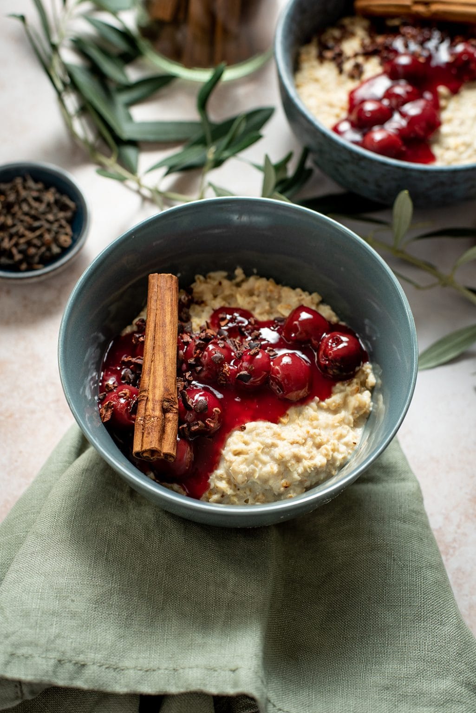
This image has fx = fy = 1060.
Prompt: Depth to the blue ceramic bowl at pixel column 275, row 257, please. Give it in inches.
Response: 18.8 in

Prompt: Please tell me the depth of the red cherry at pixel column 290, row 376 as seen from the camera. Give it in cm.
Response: 43.6 cm

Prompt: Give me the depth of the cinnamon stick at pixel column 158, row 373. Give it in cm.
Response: 43.2 cm

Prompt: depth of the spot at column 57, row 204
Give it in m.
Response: 0.540 m

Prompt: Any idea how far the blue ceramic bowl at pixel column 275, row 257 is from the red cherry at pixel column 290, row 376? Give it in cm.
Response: 6.6 cm

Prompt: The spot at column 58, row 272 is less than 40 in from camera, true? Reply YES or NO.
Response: YES

